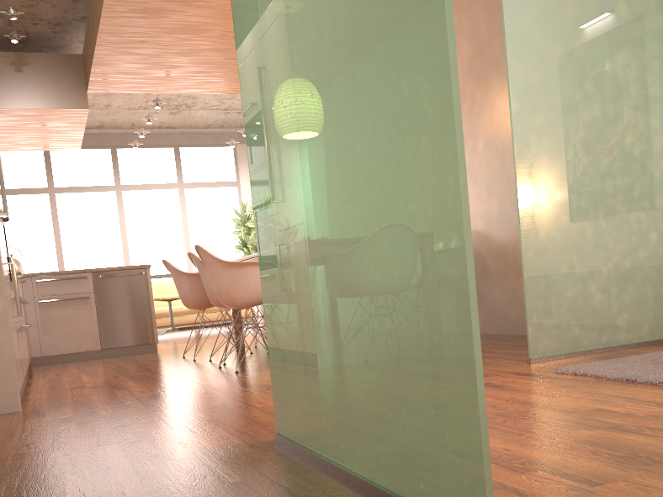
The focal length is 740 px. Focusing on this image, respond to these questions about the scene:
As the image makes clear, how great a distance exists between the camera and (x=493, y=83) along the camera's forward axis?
5.71m

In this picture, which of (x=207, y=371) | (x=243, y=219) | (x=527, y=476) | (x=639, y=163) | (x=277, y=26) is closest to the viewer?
(x=527, y=476)

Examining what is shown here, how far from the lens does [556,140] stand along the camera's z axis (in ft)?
12.9

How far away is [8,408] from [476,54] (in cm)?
416

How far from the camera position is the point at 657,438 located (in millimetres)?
1949

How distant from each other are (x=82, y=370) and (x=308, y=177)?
16.0 feet

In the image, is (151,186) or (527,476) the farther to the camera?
(151,186)

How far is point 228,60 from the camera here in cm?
760

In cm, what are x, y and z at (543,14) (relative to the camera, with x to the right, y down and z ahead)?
(109, -119, 394)

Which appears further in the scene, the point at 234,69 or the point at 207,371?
the point at 234,69

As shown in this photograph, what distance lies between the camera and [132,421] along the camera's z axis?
3.18 metres

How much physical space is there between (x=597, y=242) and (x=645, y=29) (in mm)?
1219

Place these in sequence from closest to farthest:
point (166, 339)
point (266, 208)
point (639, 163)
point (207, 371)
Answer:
point (266, 208), point (639, 163), point (207, 371), point (166, 339)

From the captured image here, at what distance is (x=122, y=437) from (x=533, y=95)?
102 inches

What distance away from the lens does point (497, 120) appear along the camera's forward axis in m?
5.68

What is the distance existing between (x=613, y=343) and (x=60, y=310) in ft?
17.5

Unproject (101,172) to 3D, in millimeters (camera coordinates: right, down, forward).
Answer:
(-3742, -1207, 12546)

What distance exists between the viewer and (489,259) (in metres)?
5.88

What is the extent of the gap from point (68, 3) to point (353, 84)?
6.67 m

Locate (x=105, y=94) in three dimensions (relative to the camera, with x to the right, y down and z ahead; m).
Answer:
(-3.07, -2.07, 10.65)

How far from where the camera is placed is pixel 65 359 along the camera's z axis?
23.9 feet

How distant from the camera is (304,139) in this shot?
197 centimetres

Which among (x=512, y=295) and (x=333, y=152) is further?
(x=512, y=295)
